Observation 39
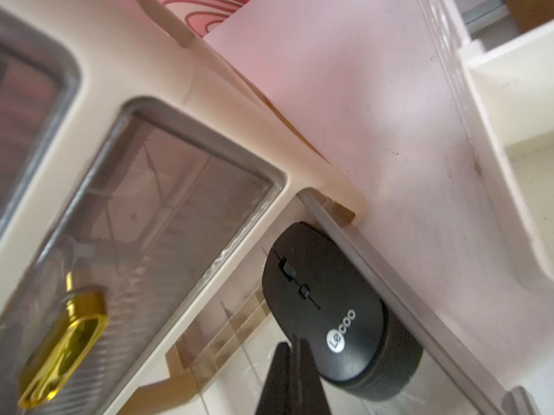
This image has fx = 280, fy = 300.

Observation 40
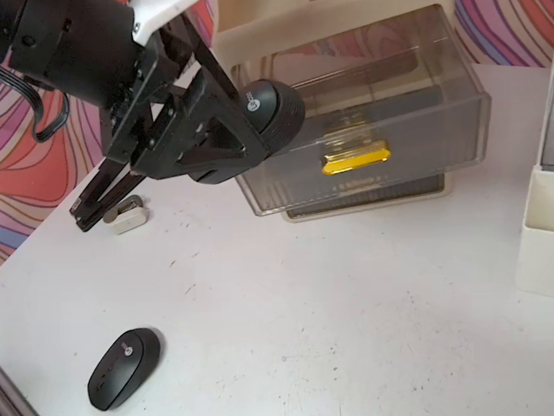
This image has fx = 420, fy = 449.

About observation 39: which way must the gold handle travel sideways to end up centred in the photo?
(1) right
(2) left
1
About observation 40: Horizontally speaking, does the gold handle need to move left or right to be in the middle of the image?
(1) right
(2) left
2
